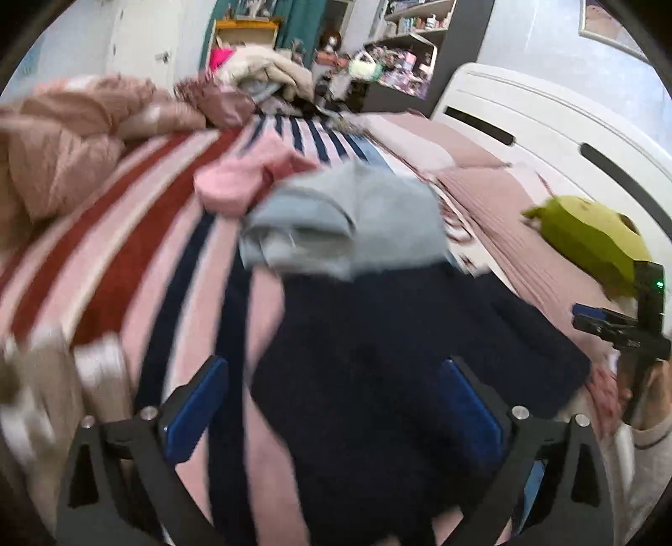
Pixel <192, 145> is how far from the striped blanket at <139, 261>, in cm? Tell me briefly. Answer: The striped blanket at <139, 261> and pixel <192, 145> sit about 48.5 cm from each other.
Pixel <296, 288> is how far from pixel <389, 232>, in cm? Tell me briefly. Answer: Pixel <389, 232> and pixel <296, 288> sit about 13.1 cm from each other.
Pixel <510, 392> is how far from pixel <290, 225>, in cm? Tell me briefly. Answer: Pixel <290, 225> and pixel <510, 392> sit about 29.6 cm from each other.
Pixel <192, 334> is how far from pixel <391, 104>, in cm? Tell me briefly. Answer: Pixel <391, 104> and pixel <192, 334> sit about 142.7 cm from each other.
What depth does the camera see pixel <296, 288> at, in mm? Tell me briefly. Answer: Looking through the camera, pixel <296, 288> is about 287 mm away.
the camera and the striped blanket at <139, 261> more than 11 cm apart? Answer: yes
